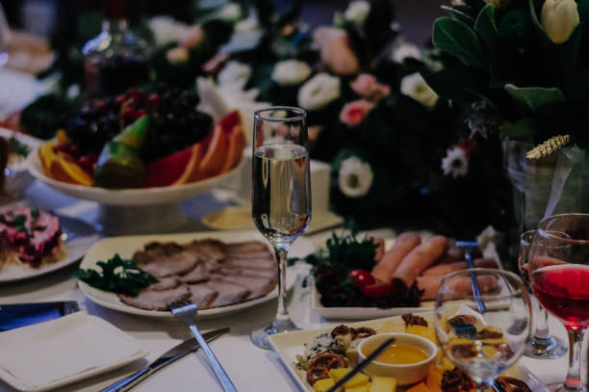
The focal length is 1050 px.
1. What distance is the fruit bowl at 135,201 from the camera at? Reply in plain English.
That's 48.6 inches.
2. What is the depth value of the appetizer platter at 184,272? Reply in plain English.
It's 43.9 inches away.
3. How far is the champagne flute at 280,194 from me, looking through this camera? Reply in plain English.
It's about 38.0 inches away.
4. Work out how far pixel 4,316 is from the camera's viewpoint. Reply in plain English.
I'd say 40.8 inches.
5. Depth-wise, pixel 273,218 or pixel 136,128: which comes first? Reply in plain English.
The closer one is pixel 273,218.
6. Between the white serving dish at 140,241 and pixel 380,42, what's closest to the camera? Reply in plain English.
Should be the white serving dish at 140,241.
